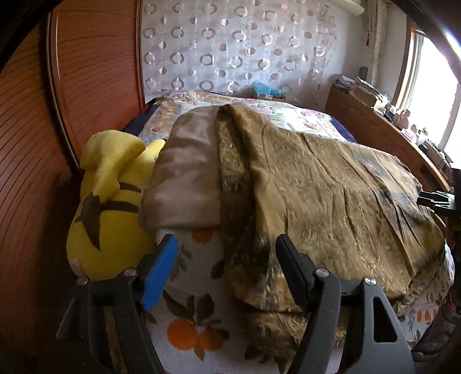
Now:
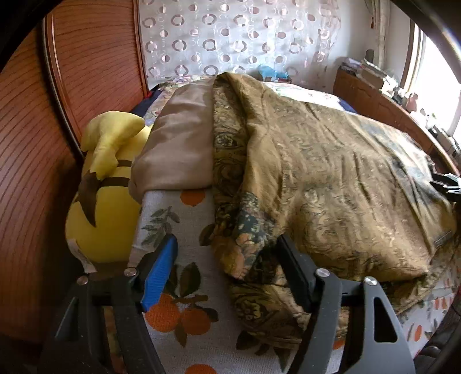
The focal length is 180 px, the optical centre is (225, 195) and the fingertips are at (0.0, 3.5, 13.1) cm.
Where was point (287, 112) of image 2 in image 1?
[285, 150]
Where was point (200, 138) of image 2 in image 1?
[207, 178]
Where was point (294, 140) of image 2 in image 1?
[291, 183]
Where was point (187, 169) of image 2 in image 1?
[196, 209]
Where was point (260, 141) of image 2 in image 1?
[265, 187]
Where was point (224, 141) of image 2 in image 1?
[230, 185]
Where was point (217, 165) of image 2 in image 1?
[225, 208]
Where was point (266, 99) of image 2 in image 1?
[266, 136]
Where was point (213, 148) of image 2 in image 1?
[221, 192]
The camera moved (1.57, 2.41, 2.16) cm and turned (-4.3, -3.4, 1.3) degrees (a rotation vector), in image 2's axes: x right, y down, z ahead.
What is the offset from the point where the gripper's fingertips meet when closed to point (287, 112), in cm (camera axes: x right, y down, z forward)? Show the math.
Same point in image 1: (285, 150)
Lens distortion: too large to triangulate
Depth ≈ 21.6 cm
Right of the camera ≈ 8.4 cm
Down from the camera ≈ -11.3 cm
From the fingertips = (right, down, depth) - fingertips = (8.4, -11.3, 21.6) - (0.0, 3.5, 13.1) = (8.4, -14.8, 8.5) cm
Between the fingers? no
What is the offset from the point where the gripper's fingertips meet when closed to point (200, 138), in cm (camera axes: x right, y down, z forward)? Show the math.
Same point in image 1: (207, 178)
Lens distortion: too large to triangulate
Depth ≈ 16.4 cm
Right of the camera ≈ -2.4 cm
Down from the camera ≈ -5.4 cm
From the fingertips = (right, down, depth) - fingertips = (-2.4, -5.4, 16.4) - (0.0, 3.5, 13.1) = (-2.4, -8.9, 3.3) cm
Between the fingers? no
